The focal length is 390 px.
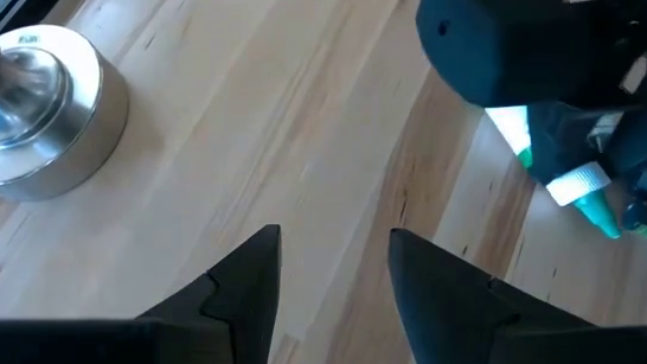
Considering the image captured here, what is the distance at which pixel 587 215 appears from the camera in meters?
0.214

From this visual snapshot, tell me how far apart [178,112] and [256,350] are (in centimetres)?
23.4

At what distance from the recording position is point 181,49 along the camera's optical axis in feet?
0.967

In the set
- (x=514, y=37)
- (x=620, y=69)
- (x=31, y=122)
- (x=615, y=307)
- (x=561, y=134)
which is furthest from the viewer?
(x=31, y=122)

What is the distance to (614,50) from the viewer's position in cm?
14.8

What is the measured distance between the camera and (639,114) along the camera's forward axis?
194mm

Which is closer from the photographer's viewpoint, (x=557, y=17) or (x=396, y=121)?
(x=557, y=17)

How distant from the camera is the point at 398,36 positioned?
284 millimetres

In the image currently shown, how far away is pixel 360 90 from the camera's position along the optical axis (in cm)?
27.0

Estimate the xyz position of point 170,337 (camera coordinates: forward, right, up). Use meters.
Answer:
(0.039, -0.016, -0.016)

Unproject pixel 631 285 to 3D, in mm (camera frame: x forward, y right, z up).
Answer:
(217, 169, -57)

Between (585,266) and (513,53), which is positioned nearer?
(513,53)

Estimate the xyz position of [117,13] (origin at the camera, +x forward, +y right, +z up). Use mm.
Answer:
(312, -173, 141)

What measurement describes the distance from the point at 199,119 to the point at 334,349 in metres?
0.177

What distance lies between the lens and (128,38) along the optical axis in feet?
0.992

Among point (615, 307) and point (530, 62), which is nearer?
point (530, 62)

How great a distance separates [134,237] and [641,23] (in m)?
0.278

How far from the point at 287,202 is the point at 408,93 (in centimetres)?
11.2

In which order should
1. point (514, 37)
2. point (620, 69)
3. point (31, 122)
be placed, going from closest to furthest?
1. point (514, 37)
2. point (620, 69)
3. point (31, 122)

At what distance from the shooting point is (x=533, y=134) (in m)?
0.207

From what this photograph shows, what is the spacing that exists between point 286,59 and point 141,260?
17.2 cm

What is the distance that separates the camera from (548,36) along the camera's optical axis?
0.428 feet

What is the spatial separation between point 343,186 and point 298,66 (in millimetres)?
99
